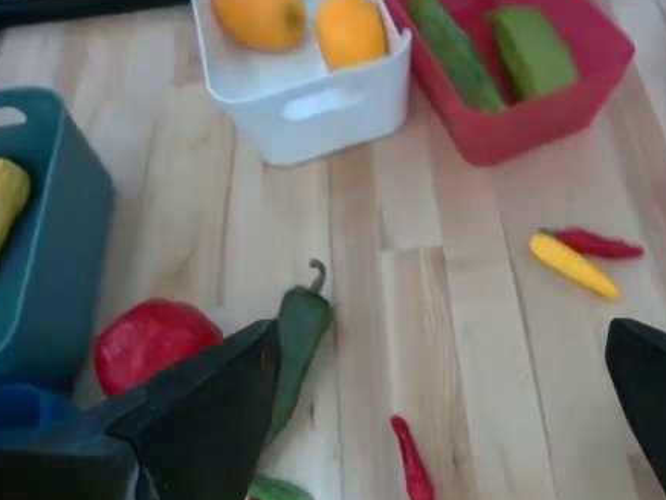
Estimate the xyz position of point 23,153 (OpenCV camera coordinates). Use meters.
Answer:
(-0.234, -0.074, 0.413)

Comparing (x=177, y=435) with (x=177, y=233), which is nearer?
(x=177, y=435)

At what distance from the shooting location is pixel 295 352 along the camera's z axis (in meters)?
0.297

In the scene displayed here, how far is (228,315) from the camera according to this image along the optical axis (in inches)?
13.73

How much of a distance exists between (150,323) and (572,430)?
0.249 metres

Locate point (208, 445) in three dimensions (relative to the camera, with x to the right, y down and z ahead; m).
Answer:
(-0.019, 0.030, 0.078)

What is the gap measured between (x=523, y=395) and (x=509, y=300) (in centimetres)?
6.1

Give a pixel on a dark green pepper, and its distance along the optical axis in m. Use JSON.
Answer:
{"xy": [295, 346], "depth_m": 0.298}

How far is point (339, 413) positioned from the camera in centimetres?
30.4

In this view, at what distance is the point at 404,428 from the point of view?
287 millimetres

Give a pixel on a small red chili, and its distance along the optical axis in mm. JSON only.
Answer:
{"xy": [413, 467], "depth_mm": 271}

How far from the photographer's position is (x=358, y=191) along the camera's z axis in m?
0.374

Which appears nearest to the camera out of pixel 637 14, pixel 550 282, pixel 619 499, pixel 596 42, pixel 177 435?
pixel 177 435

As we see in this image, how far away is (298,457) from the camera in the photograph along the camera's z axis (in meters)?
0.296

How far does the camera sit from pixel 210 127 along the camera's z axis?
43.1cm

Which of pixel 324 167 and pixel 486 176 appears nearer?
pixel 486 176

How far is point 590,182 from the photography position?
1.115ft

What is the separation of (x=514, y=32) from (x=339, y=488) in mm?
339

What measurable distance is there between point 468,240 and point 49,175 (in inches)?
10.57
